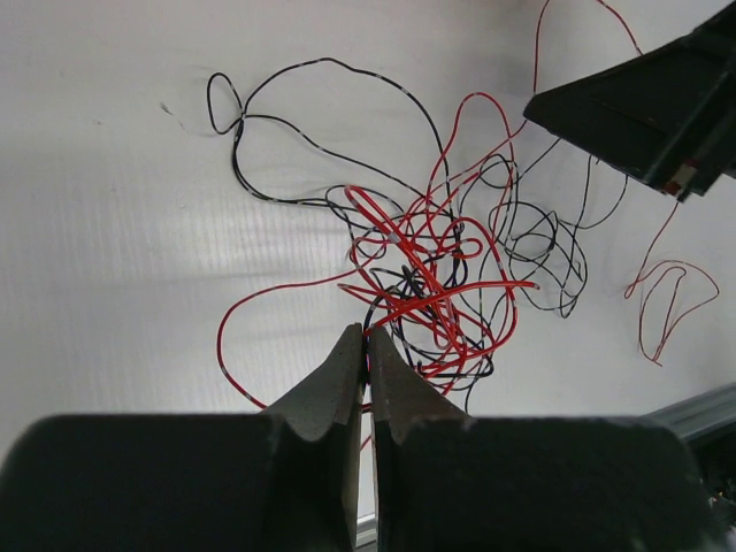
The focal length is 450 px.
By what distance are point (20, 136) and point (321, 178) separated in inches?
6.08

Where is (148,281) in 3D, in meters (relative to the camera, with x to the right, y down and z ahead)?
(-0.113, -0.004, 0.250)

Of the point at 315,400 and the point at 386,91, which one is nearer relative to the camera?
the point at 315,400

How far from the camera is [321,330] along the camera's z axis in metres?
0.293

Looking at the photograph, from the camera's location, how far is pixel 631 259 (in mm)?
401

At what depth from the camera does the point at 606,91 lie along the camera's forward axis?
231 millimetres

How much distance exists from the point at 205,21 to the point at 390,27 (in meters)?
0.115

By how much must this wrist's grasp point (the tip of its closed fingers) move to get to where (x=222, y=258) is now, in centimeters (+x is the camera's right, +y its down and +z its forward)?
(-7.5, -3.4, 11.5)

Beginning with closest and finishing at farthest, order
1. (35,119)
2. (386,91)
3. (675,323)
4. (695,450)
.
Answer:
1. (35,119)
2. (386,91)
3. (675,323)
4. (695,450)

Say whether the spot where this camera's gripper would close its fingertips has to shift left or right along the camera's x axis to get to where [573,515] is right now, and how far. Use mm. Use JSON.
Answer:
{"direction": "right", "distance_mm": 16}

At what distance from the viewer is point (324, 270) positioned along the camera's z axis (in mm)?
290

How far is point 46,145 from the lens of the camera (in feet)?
0.739

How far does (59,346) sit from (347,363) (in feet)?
0.656

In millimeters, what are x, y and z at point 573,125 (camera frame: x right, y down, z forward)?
(122, -90, 245)

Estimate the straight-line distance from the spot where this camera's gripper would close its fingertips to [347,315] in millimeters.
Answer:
150

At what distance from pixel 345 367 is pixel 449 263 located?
0.235 meters

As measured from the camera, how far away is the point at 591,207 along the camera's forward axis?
375 millimetres

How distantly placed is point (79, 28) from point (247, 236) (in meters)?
0.131

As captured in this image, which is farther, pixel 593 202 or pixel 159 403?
pixel 593 202

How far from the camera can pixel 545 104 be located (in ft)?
0.838

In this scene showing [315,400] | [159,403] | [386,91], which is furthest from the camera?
[386,91]

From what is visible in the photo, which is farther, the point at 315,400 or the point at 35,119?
the point at 35,119

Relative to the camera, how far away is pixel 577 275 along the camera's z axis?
1.241 ft

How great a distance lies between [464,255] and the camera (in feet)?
1.085

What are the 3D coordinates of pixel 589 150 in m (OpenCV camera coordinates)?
(0.129, -0.075, 0.241)

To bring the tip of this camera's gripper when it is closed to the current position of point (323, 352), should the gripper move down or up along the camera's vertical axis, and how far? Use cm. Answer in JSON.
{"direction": "down", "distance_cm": 2.5}

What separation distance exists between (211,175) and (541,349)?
287mm
